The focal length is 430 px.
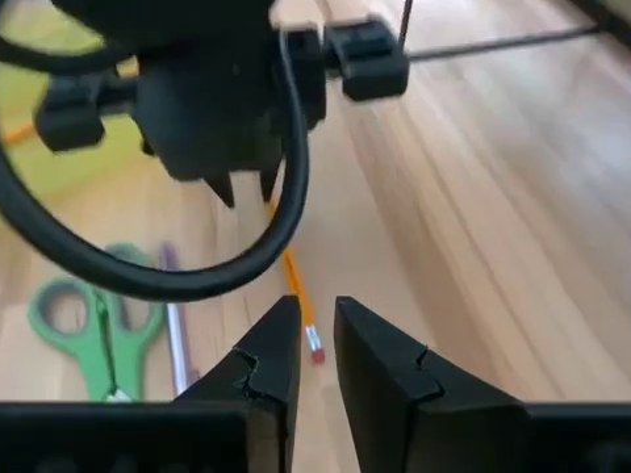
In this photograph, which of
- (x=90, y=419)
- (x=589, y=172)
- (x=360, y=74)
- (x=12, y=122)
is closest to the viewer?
(x=90, y=419)

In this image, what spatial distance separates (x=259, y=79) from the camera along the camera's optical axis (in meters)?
0.145

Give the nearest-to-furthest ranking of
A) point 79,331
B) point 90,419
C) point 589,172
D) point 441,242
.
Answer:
point 90,419, point 79,331, point 441,242, point 589,172

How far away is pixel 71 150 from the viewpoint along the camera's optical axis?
19.3cm

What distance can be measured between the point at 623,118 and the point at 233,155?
32.7cm

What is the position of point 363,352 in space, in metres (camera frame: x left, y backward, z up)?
(-0.009, -0.081, -0.022)

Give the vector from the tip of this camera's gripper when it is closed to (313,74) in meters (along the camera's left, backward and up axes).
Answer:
(0.003, -0.071, 0.087)

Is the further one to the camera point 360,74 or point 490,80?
point 490,80

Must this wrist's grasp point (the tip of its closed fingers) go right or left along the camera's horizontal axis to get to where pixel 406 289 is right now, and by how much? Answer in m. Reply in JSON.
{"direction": "right", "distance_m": 0.051}

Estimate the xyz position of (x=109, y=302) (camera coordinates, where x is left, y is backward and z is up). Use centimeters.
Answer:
(12.0, -23.8, -3.9)

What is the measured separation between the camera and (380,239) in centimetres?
27.4

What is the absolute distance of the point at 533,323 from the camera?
0.790 ft

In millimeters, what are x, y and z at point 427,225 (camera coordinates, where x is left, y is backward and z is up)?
(-72, -281, 7)

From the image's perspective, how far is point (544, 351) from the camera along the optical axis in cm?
23.1

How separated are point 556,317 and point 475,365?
5.7 cm

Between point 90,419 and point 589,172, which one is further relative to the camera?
point 589,172

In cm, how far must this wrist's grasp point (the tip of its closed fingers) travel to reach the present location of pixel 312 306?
13.7

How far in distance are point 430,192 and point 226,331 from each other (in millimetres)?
165

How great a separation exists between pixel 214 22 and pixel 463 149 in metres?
0.234

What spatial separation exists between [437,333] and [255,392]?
19.4 centimetres

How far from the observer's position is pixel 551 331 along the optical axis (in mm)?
238

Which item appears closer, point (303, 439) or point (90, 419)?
point (90, 419)

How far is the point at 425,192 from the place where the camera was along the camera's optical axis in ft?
0.980

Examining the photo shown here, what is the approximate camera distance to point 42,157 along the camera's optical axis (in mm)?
282

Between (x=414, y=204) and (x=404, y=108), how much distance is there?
0.103 metres

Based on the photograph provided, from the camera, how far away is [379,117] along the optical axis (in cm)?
34.7

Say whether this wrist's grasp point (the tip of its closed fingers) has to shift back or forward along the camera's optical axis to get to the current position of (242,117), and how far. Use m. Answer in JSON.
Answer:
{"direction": "forward", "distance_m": 0.041}
